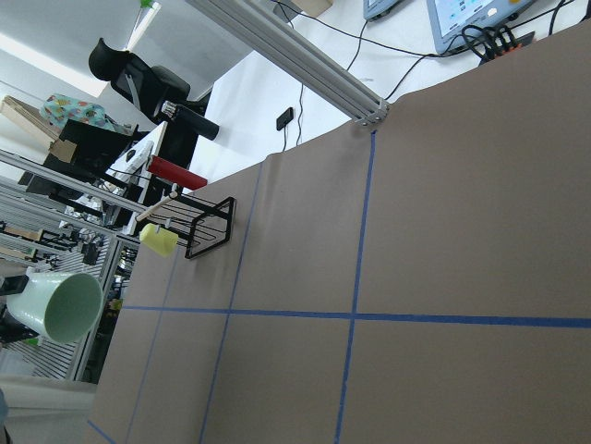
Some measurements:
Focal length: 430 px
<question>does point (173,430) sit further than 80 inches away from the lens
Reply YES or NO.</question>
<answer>NO</answer>
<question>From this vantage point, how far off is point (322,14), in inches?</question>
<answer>about 55.0 inches</answer>
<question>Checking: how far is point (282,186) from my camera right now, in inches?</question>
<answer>about 40.0 inches</answer>
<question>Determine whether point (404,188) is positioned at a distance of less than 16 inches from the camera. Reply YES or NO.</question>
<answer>NO</answer>
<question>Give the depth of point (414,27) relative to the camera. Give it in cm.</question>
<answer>about 101.1 centimeters</answer>
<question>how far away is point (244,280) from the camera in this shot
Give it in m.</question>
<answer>about 1.005 meters</answer>
